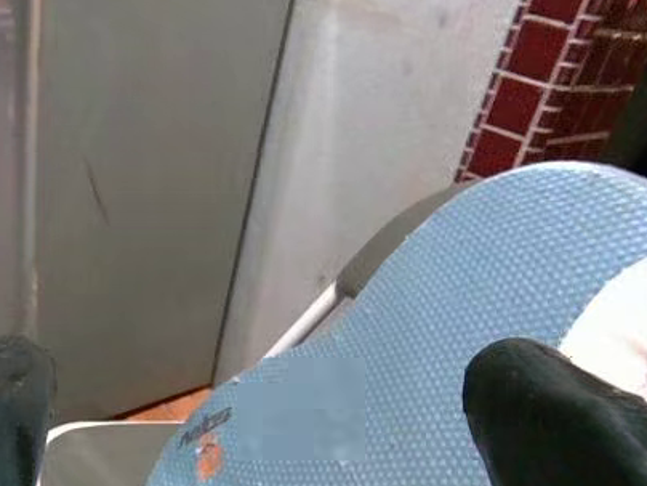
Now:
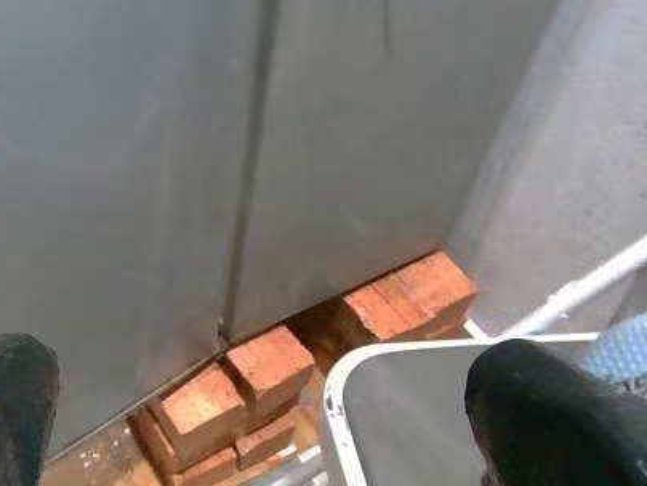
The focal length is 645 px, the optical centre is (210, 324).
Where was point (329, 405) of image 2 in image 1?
hidden
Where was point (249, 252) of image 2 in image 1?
hidden
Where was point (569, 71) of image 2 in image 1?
[270, 245]
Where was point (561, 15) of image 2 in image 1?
[255, 206]
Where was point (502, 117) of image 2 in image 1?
[230, 278]
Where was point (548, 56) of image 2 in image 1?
[255, 235]
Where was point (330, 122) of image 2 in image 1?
[63, 262]
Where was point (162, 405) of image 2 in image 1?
out of view
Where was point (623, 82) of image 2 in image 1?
[300, 251]
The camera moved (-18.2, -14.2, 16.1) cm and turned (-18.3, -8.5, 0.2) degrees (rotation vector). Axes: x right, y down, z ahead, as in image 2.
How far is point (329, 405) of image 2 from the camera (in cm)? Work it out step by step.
In image 1: hidden, so can't triangulate
Depth ≈ 52.7 cm
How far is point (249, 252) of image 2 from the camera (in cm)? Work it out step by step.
In image 1: hidden, so can't triangulate
Depth ≈ 67.6 cm
